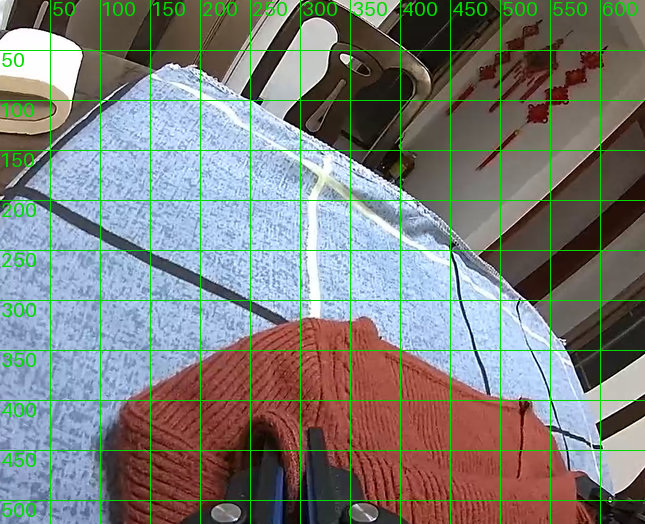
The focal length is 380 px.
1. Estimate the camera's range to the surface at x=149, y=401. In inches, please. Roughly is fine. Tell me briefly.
Roughly 4 inches.
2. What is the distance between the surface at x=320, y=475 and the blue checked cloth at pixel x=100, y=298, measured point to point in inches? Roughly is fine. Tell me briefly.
Best guess: 4 inches.
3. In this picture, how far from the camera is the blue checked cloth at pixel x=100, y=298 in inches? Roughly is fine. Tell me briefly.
5 inches.
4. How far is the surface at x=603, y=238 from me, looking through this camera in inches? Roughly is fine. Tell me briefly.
Approximately 94 inches.
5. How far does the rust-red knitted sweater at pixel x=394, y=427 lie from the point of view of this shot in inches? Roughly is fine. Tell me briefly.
About 7 inches from the camera.
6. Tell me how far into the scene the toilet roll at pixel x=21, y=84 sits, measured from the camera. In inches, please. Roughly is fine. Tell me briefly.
6 inches from the camera.
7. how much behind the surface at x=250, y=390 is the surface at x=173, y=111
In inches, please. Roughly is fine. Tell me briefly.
4 inches farther.
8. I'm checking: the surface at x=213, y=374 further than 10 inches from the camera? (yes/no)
no
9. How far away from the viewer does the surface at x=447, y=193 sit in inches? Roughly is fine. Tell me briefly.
It's roughly 105 inches from the lens.
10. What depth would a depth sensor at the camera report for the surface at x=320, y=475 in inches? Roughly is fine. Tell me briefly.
I'd say 3 inches.
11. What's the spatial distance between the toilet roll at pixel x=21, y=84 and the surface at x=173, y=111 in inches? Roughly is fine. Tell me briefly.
My estimate is 4 inches.
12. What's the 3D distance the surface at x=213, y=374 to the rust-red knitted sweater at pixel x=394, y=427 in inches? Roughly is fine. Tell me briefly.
It comes to 4 inches.
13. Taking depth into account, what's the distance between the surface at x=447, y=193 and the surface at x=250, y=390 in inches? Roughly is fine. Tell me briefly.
Straight line: 109 inches.
